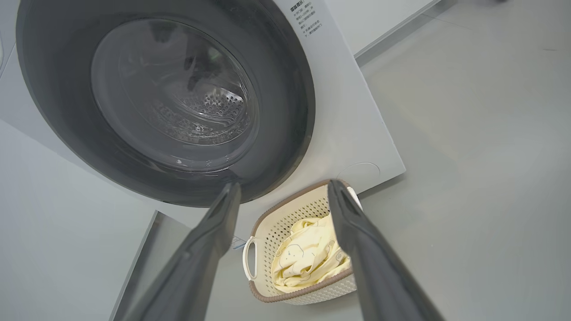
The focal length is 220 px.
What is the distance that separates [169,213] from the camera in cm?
61.1

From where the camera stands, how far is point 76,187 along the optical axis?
3.424 feet

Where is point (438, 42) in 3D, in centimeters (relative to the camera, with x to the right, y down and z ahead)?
(58.7, -51.6, 81.0)

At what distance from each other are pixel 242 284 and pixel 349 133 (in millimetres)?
567

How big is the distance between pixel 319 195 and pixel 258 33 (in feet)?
1.266

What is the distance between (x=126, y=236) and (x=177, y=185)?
903 mm

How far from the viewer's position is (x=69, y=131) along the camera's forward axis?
15.55 inches

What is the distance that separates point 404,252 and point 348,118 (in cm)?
31.7

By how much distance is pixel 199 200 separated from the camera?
0.530 metres

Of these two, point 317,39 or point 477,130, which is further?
point 477,130

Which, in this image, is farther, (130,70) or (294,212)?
(294,212)

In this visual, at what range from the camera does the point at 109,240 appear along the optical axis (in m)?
1.054

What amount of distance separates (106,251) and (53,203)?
1.001 ft

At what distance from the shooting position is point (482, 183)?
0.461 m

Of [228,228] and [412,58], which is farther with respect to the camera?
[412,58]

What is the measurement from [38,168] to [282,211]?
1156 mm

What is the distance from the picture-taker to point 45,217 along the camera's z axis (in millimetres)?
879

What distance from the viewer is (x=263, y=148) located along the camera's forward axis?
1.454 ft

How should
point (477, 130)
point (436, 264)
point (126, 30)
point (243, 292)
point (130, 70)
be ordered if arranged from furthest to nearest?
point (243, 292)
point (477, 130)
point (436, 264)
point (130, 70)
point (126, 30)

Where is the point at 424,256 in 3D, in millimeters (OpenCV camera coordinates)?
(292, 165, 451)

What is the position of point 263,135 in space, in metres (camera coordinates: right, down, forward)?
(-0.041, -0.083, 0.433)

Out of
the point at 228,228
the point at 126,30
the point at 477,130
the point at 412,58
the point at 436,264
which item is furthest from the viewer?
the point at 412,58

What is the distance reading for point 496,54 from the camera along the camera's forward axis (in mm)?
622
